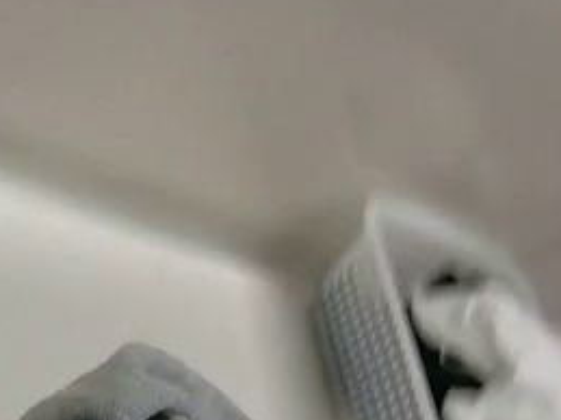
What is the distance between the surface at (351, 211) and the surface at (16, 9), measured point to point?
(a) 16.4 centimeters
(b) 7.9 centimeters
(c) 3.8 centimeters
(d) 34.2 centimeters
d
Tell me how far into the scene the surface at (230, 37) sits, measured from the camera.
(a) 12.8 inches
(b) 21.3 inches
b
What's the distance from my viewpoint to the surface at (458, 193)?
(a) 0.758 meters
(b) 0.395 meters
a
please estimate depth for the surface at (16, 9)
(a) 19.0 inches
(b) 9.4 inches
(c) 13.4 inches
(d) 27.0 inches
a
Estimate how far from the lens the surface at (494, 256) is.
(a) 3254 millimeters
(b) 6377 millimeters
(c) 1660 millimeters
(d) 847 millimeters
d
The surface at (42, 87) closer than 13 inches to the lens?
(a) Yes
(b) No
b
